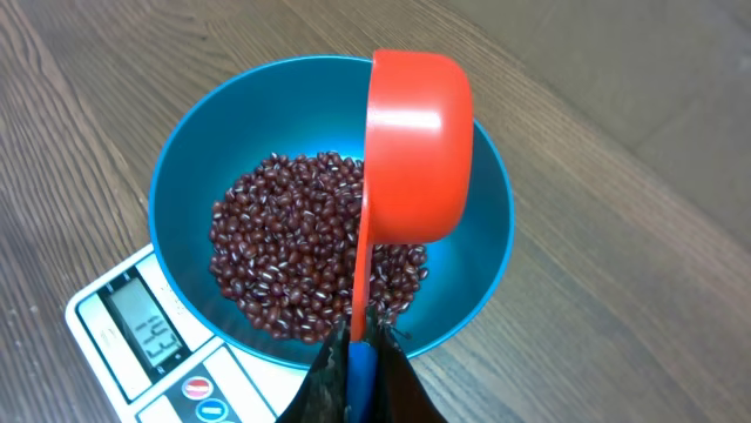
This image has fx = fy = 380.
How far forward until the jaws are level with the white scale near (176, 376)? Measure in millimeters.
Approximately 77 mm

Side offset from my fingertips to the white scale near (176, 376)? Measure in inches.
Left 4.2 in

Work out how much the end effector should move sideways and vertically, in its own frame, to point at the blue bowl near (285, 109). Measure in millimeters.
Left 53 mm; up 30 mm

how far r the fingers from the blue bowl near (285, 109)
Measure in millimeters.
Approximately 174 mm

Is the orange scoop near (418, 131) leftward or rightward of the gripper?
Right

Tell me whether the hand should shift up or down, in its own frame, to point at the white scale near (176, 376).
Down

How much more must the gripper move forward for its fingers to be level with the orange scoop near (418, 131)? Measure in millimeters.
Approximately 27 mm

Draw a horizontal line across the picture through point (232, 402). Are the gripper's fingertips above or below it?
Above

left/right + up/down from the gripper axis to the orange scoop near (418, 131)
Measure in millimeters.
Right 12 mm; up 49 mm

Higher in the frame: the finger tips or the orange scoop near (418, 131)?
The orange scoop near (418, 131)

